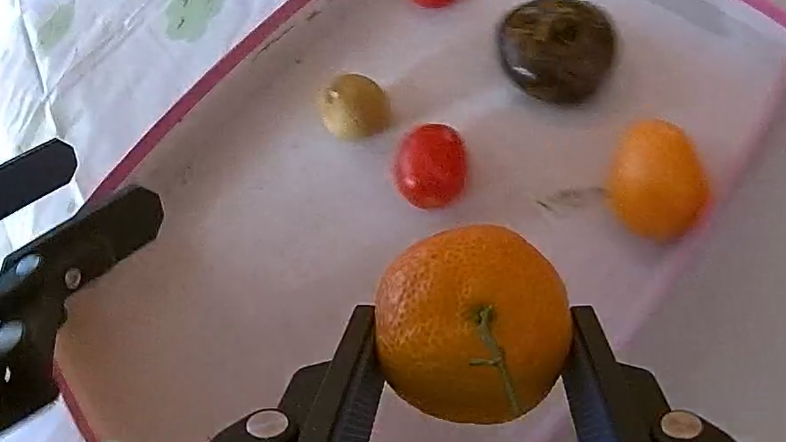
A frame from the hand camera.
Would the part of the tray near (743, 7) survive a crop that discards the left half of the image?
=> yes
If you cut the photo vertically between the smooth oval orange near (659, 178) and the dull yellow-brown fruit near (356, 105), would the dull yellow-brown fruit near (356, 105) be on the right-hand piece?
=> no
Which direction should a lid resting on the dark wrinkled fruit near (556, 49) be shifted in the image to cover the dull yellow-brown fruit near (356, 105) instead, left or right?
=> left
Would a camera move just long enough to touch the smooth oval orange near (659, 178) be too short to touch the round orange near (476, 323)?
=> no
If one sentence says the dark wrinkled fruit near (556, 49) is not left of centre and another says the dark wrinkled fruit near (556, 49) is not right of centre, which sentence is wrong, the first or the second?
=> the second
